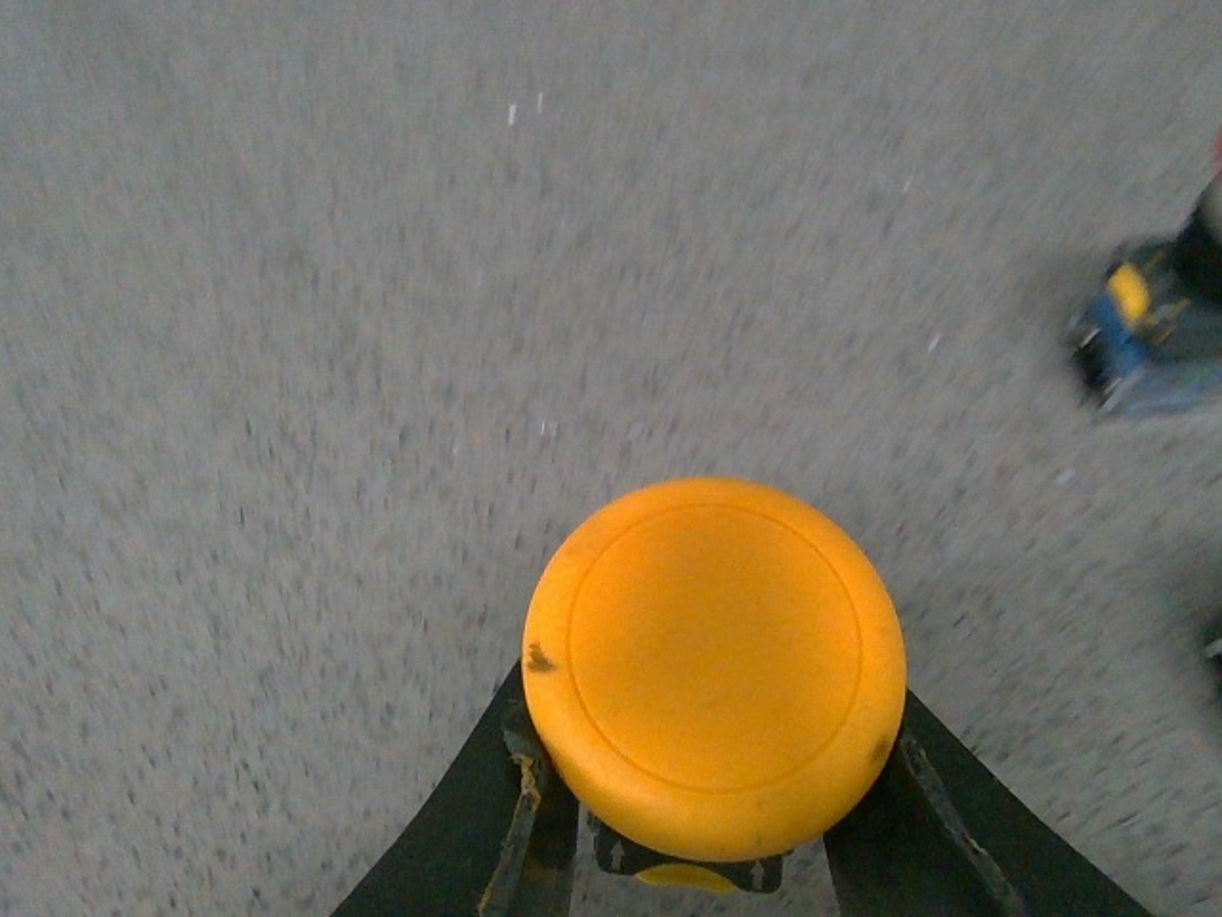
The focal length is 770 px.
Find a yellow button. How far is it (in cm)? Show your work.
Position in the image: (715, 677)
Edges: (524, 670), (904, 670)
Apparent size = 904 - 524 = 380 px
Real size ≈ 3.7 cm
Depth = focal length * real size / apparent size = 770 * 3.7 / 380 = 7.5 cm
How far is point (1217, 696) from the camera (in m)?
0.168
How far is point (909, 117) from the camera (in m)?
0.259
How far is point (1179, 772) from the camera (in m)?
0.162
